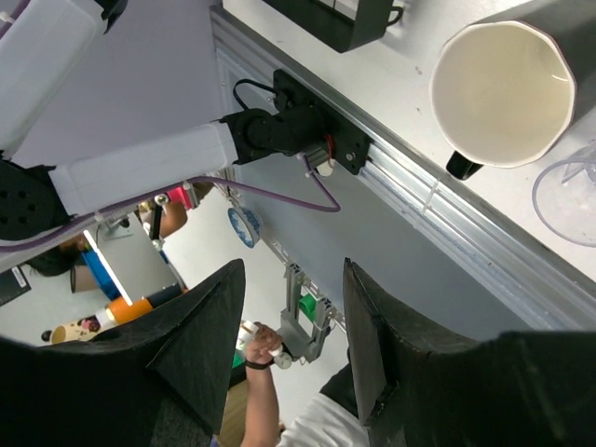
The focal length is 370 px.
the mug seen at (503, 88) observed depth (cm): 24.1
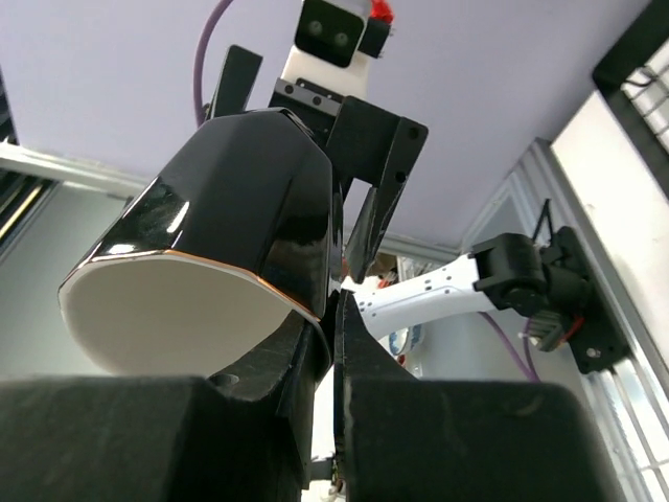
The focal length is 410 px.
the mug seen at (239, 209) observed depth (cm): 12.5
